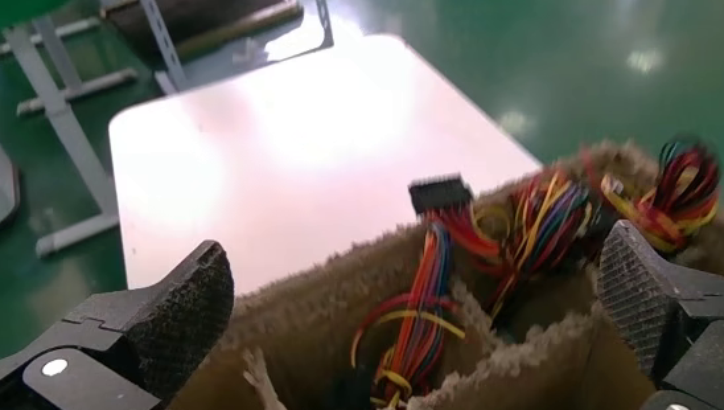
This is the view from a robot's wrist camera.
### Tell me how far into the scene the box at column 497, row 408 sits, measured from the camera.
13.2 inches

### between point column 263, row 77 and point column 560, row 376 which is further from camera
point column 263, row 77

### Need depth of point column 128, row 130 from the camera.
40.5 inches

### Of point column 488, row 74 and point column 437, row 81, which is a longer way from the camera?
point column 488, row 74

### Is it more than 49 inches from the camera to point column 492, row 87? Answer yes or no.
yes

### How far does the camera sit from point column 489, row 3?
112.1 inches

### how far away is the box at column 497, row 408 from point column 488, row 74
86.8 inches

